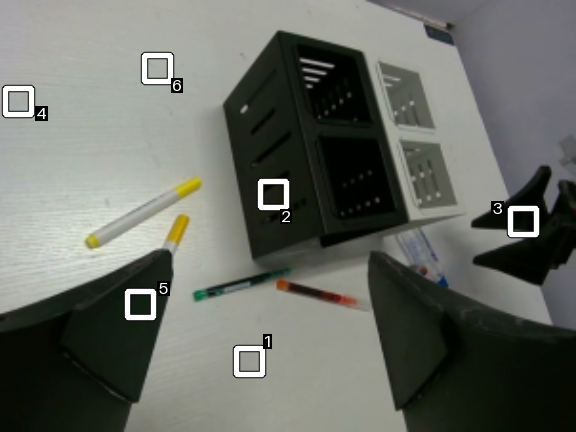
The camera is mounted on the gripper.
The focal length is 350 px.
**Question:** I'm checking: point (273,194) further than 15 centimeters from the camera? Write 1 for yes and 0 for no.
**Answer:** 1

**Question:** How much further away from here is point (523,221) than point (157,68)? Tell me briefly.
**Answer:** Close to 10.5 centimeters.

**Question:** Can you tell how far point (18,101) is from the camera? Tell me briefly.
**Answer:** About 30.7 centimeters from the camera.

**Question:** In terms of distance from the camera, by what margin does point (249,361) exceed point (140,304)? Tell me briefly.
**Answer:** Close to 23.9 centimeters.

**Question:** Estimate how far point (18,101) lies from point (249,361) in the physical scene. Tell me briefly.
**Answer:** About 32.1 centimeters, straight-line.

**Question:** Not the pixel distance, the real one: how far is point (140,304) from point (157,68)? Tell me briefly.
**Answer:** Close to 34.5 centimeters.

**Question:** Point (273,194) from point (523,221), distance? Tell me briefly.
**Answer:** Somewhere around 38.0 centimeters.

